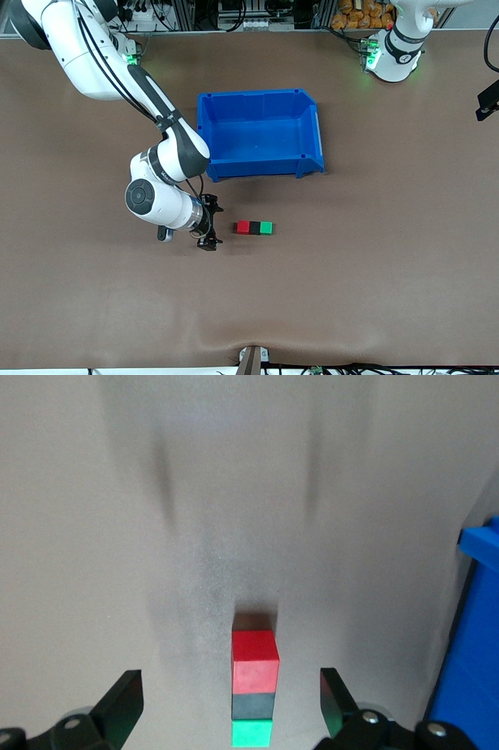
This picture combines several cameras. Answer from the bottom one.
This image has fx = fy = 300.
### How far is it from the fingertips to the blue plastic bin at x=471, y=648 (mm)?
~207 mm.

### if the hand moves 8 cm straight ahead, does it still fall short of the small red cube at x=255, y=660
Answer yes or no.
No.

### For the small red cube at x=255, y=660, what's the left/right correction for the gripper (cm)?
1.4 cm to the right.

